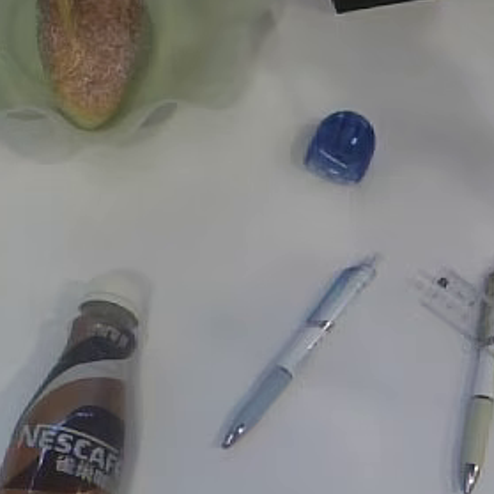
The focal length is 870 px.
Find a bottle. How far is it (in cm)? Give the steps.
Position in the image: (62, 466)
Edge pixels: (23, 415), (125, 447)
Apparent span = sqrt((125 - 23)^2 + (447 - 415)^2) = 107 px
Physical span: about 5.2 cm
Depth = focal length * physical span / apparent span = 870 * 5.2 / 107 = 42.3 cm
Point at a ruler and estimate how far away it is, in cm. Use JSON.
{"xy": [448, 294], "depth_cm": 50.4}
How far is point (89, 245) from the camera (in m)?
0.504
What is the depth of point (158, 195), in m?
0.517
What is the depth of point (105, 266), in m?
0.501
